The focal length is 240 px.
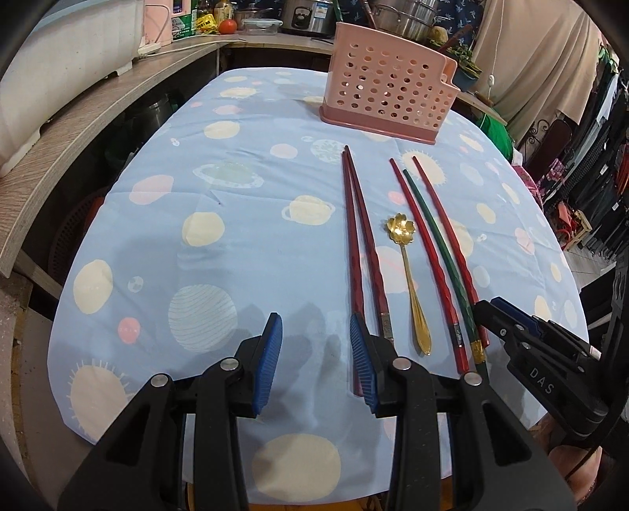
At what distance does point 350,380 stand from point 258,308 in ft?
0.24

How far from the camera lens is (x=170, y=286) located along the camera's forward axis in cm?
14.4

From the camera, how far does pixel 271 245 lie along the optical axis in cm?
17.5

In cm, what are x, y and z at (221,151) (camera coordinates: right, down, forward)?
(-10.0, -11.1, 22.7)

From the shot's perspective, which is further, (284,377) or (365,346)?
(284,377)

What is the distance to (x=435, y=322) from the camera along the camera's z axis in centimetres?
16.2

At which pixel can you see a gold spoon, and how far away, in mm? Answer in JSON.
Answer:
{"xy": [409, 271], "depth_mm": 184}

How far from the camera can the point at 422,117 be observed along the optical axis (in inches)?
11.02

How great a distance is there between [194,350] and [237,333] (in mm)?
31

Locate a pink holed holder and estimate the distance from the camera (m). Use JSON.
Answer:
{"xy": [387, 98], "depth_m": 0.257}

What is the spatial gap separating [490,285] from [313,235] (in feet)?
0.59

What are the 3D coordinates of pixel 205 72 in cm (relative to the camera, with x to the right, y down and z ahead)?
(-33.1, -54.8, 51.8)

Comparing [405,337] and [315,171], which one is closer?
[405,337]

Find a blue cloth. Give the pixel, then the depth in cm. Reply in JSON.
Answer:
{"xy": [244, 219], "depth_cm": 18.4}

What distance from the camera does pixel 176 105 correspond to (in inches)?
19.97

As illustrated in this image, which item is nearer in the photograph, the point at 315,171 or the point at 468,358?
the point at 468,358

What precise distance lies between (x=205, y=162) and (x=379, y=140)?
0.22 meters

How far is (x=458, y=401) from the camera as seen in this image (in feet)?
0.20

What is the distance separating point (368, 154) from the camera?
264 mm

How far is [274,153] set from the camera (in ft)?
0.78

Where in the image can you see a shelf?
(79, 130)
